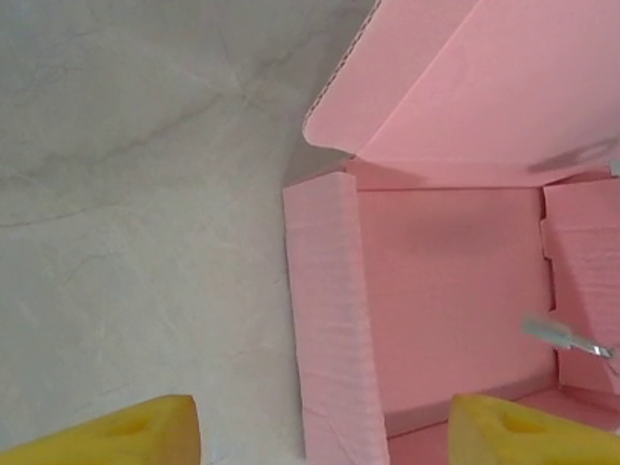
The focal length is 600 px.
1. How far away does the spot at pixel x=216, y=201 sit from the point where this was shot, in centimetres?
Judging by eye, the spot at pixel x=216, y=201 is 20.9 cm from the camera.
2. For this image, determine the depth of the spot at pixel x=148, y=172. (in centimetres)
Along the camera's viewing axis, the spot at pixel x=148, y=172 is 19.6 cm out.
3. How far away from the viewer does the spot at pixel x=111, y=225 sit, in centimetres?
The scene depth at the spot at pixel x=111, y=225 is 19.0 cm.
